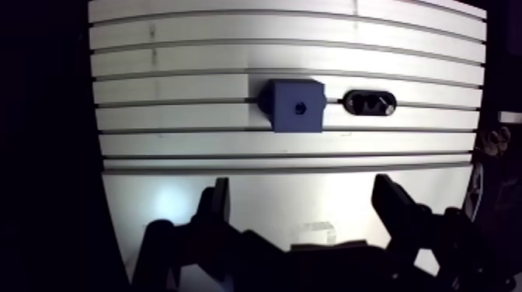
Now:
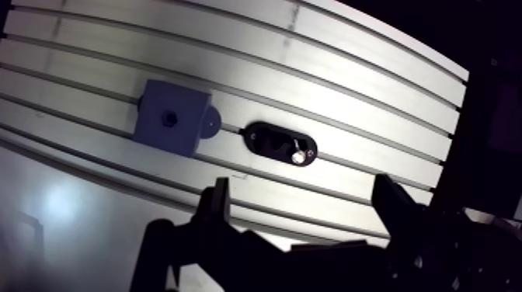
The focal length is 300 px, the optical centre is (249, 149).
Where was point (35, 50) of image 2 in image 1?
[138, 82]
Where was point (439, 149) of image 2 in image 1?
[476, 77]
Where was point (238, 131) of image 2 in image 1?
[337, 101]
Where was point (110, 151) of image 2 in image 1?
[240, 145]
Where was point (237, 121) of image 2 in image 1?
[335, 94]
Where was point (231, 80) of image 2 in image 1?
[324, 64]
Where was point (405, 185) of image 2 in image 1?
[459, 111]
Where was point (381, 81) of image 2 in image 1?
[426, 37]
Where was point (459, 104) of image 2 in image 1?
[484, 38]
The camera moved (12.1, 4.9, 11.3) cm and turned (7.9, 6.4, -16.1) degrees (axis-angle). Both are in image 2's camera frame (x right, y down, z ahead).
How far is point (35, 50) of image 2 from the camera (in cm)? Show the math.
Match in image 1: (138, 82)
Lens distortion: too large to triangulate
Estimated depth ≈ 35.9 cm
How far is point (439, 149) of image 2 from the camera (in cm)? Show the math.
Match in image 1: (476, 77)
Lens distortion: too large to triangulate
Estimated depth ≈ 43.2 cm
